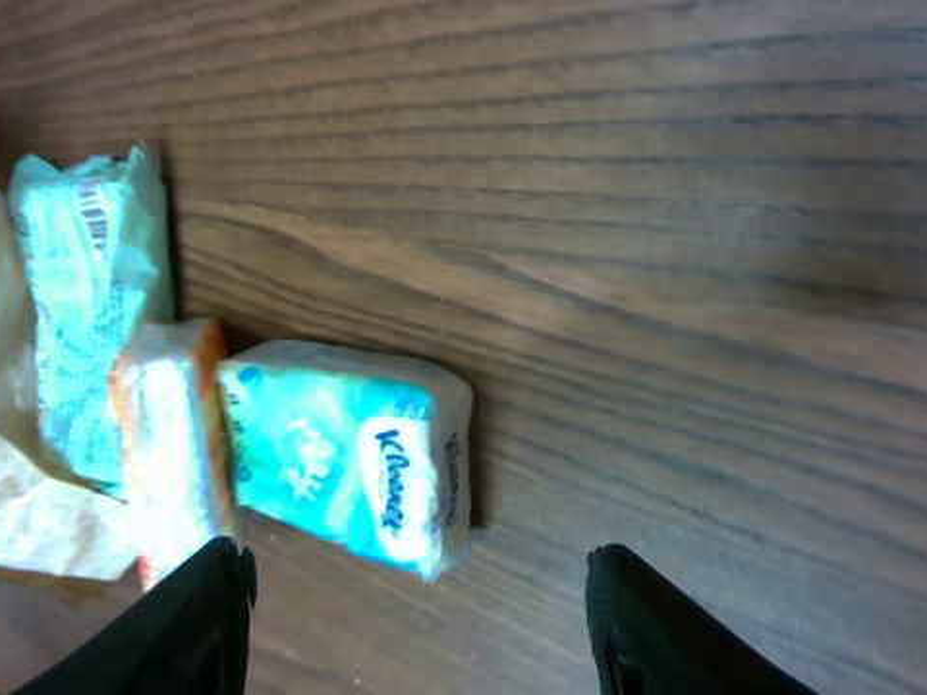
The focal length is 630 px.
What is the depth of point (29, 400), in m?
0.25
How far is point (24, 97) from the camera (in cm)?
24.4
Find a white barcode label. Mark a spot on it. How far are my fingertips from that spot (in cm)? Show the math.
Where the fingertips would meet: at (433, 575), depth ≈ 9.5 cm
White barcode label: at (89, 199), depth ≈ 20.2 cm
Ahead = object depth - fingertip depth = 20.2 - 9.5 = 10.7 cm
Right of the fingertips ≈ -11.2 cm
Down from the fingertips ≈ -8.2 cm
Total distance = √(ahead² + right² + down²) = √(10.7² + (-11.2)² + (-8.2)²) = 17.5 cm
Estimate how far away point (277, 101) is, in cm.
18.1
